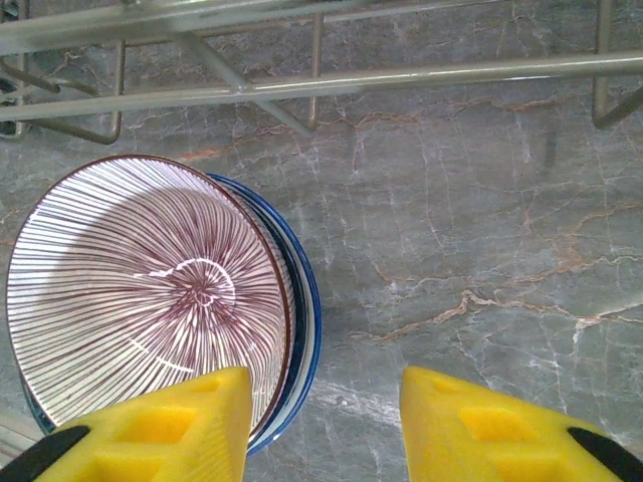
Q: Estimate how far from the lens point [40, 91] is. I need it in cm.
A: About 26.5 cm
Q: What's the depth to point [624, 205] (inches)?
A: About 6.5 in
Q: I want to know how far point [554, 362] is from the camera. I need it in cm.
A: About 17.0 cm
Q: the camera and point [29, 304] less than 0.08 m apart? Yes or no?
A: No
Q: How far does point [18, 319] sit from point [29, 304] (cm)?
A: About 0.6 cm
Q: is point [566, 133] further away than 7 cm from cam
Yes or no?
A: Yes
